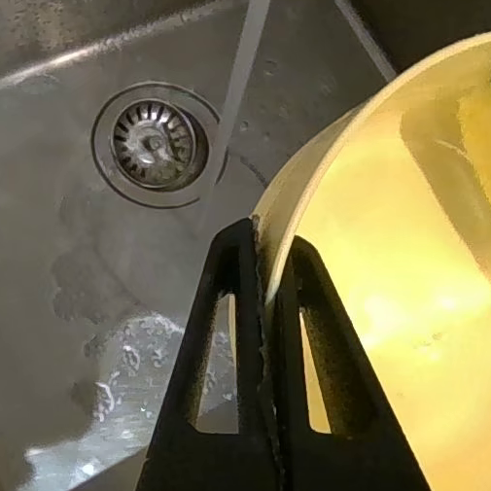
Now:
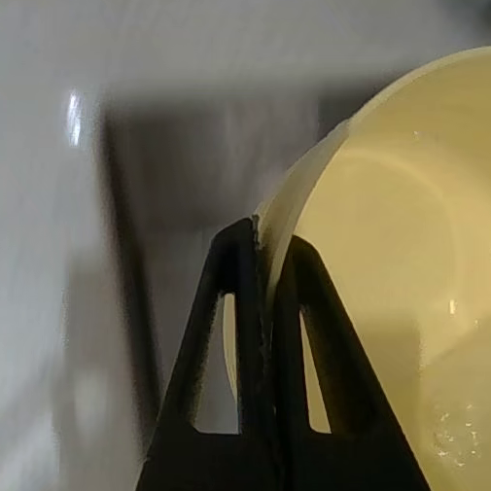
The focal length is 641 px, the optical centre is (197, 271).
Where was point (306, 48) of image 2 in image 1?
out of view
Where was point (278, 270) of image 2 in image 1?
on the gripper
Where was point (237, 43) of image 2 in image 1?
out of view
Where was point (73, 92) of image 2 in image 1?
out of view
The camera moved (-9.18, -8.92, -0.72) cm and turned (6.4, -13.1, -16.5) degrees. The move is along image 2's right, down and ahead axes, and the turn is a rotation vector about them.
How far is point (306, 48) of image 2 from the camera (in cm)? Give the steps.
Same point in image 1: out of view, so can't triangulate
Estimated depth ≈ 39.6 cm
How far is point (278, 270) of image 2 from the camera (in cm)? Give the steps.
Same point in image 1: it moves with the camera, so can't triangulate
Estimated depth ≈ 11.7 cm
